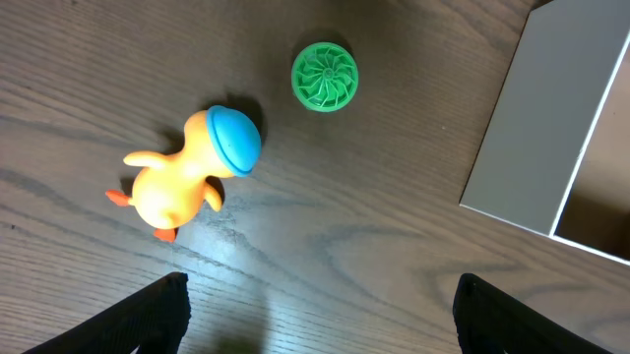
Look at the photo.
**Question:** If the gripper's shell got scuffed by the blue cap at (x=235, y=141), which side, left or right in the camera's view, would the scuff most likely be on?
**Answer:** Left

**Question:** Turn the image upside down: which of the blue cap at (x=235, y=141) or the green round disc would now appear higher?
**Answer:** The blue cap

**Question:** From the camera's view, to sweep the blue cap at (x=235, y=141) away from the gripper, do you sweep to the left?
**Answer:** Yes

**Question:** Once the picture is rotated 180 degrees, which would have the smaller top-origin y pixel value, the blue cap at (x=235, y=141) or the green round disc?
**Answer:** The blue cap

